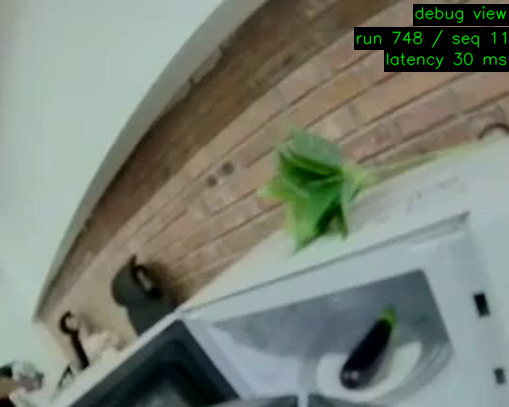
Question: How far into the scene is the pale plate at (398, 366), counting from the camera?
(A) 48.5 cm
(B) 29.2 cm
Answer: B

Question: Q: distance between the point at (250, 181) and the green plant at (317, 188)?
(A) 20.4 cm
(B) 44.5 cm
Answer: B

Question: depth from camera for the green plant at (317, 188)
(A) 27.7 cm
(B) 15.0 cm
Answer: A

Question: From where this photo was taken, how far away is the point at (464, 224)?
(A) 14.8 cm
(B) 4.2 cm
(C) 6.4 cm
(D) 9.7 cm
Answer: A

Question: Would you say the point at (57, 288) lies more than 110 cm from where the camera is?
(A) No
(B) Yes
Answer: B

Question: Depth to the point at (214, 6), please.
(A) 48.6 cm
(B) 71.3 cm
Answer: A

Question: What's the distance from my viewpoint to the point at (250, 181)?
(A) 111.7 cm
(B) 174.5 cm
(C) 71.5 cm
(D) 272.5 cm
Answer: C

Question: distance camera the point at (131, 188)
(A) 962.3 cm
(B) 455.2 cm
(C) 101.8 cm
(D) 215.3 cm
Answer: C

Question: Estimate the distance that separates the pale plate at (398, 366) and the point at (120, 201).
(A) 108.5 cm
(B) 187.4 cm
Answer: A

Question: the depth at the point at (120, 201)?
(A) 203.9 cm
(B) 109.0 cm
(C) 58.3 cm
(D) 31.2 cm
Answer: B

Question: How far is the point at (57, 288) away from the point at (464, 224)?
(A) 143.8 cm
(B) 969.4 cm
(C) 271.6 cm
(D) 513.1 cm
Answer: C

